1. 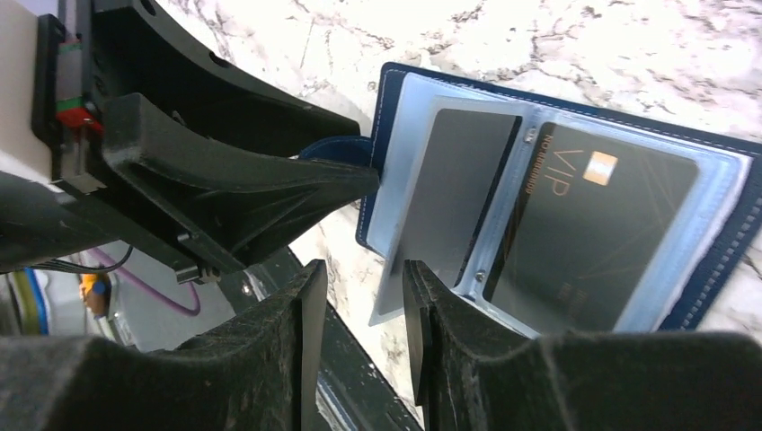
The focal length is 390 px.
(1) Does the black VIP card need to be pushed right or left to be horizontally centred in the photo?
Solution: left
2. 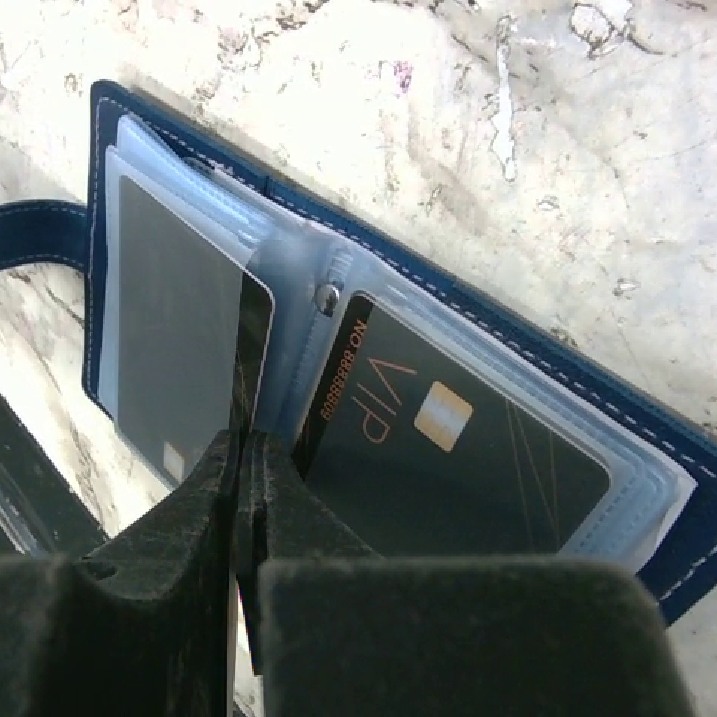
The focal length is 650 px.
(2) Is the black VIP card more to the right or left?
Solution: left
